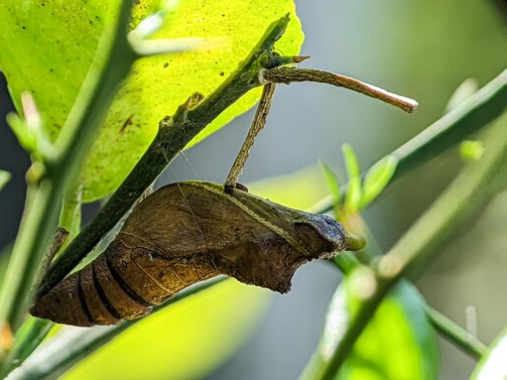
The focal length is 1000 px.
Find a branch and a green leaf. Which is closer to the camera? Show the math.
Branch: pixel (167, 152), depth ~ 8.2 cm
Green leaf: pixel (155, 337), depth ~ 12.9 cm
Comparison: 8.2 < 12.9
Closer to the camera: branch
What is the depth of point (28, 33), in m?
0.088
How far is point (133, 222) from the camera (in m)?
0.095
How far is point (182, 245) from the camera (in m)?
0.095
